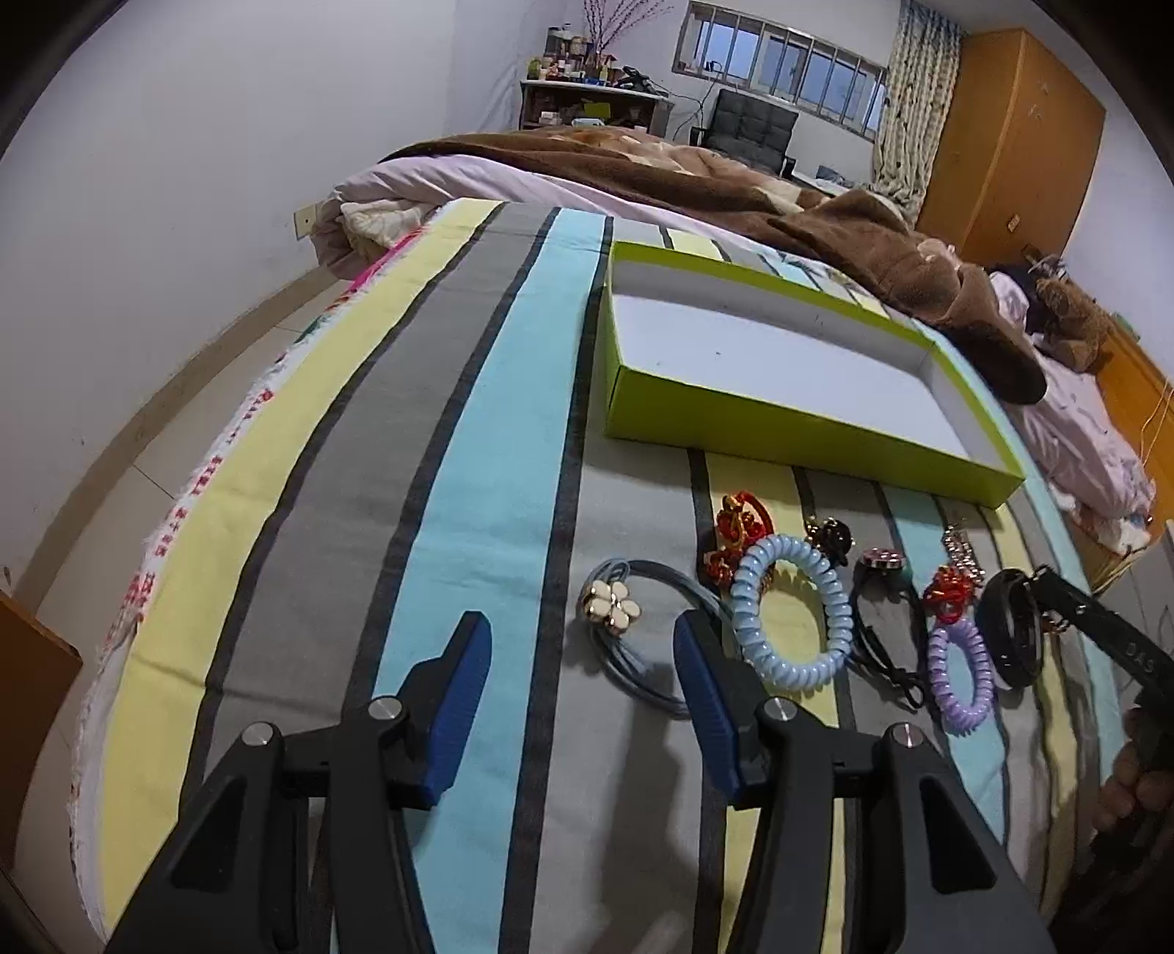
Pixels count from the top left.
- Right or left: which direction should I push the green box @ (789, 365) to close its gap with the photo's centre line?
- Left.
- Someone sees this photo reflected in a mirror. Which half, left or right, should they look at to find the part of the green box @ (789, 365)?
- Left.
